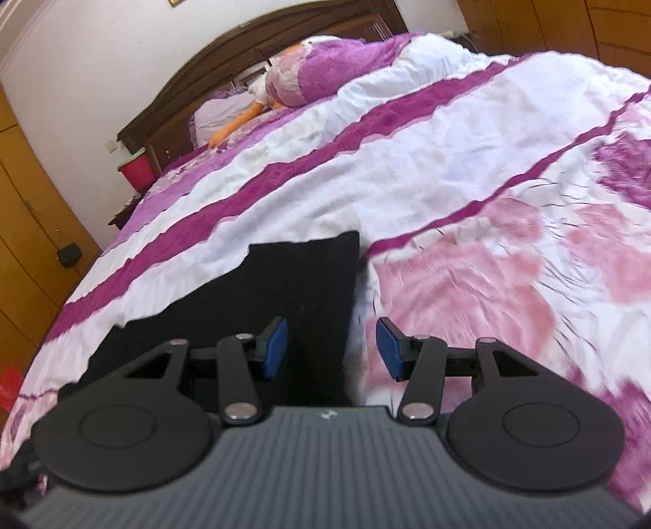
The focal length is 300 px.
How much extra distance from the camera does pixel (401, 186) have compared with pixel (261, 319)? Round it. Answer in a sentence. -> Compared with pixel (261, 319), pixel (401, 186) is farther from the lens by 4 cm.
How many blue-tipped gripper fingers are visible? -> Two
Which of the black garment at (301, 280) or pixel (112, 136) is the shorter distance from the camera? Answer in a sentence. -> Between pixel (112, 136) and the black garment at (301, 280), the nearer to the camera turns out to be the black garment at (301, 280).
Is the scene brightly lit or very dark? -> Brightly lit
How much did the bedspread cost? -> Can't tell from the photo
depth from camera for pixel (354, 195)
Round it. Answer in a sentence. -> Pixel (354, 195) lies at roughly 29 cm from the camera.
